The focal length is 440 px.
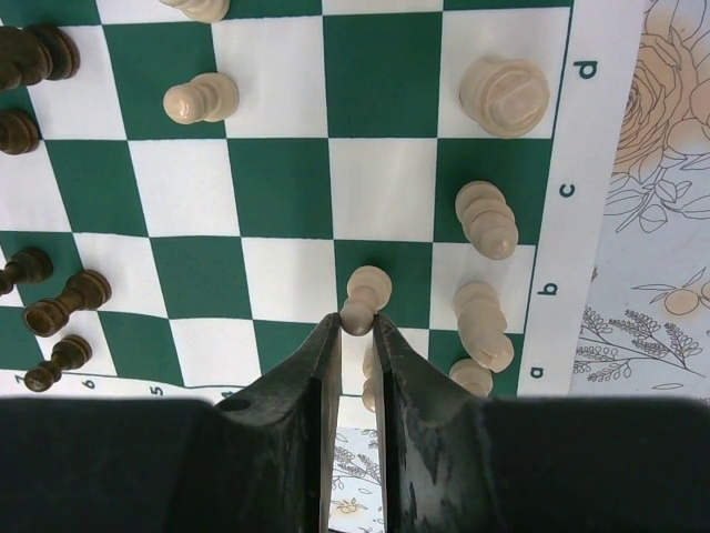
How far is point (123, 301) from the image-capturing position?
19.0 centimetres

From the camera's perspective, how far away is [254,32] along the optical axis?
0.14 metres

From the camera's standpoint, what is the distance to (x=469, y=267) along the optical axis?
0.533ft

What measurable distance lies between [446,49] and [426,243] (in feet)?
0.21

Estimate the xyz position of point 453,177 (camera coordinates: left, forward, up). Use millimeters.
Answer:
(-32, 150, 32)

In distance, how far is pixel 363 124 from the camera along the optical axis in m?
0.15

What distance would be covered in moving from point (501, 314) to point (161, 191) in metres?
0.13

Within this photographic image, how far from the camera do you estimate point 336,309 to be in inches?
6.99

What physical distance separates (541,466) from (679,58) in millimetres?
150

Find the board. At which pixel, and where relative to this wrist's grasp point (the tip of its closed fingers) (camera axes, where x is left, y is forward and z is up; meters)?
(277, 178), offset (0.028, 0.009, 0.053)

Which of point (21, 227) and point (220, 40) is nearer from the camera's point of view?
point (220, 40)

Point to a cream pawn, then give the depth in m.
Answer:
[367, 291], 0.157 m

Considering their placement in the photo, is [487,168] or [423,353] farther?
[423,353]

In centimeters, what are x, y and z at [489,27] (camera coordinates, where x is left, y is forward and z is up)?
(-3.9, 13.0, 7.4)

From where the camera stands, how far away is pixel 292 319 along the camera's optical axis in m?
0.18

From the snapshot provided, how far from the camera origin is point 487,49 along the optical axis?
13.2 cm

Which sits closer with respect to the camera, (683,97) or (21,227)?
(683,97)

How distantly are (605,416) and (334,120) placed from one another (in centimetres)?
13.3

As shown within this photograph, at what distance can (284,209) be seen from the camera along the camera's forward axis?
0.16 m
